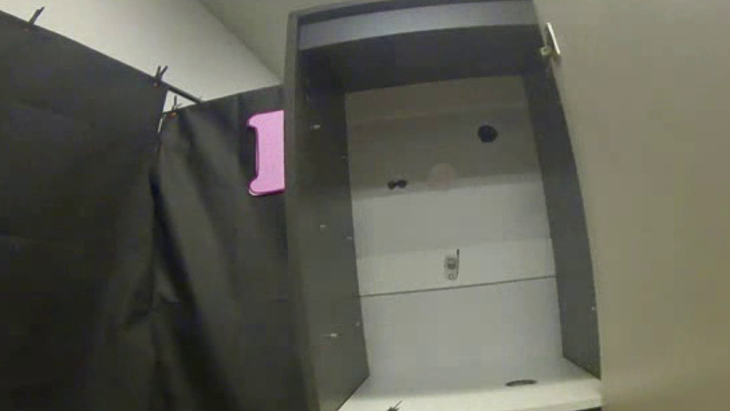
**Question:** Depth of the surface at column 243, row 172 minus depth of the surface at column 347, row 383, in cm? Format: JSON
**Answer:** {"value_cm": 73.5}

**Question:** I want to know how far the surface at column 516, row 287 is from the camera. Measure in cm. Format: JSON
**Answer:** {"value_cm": 71.3}

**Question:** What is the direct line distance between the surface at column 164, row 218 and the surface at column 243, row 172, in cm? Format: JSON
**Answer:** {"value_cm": 28.7}

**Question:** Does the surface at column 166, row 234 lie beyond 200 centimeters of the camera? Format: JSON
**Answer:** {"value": false}

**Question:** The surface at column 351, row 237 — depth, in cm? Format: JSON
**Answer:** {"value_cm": 76.8}

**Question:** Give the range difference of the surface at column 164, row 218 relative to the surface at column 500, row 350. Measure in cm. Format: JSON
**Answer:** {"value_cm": 51.2}

